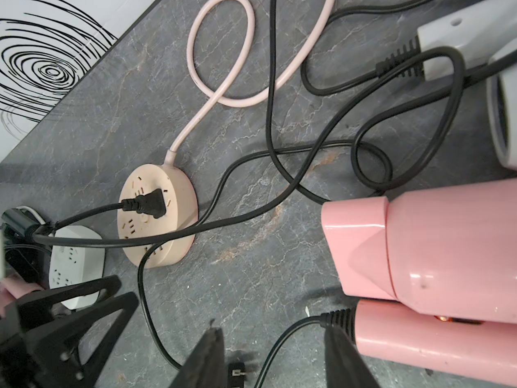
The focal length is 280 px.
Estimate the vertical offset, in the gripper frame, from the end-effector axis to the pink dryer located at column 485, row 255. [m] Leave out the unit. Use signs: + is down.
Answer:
-0.006
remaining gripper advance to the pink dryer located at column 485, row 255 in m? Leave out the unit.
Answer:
0.035
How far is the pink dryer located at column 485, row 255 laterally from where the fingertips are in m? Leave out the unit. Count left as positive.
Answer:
-0.094
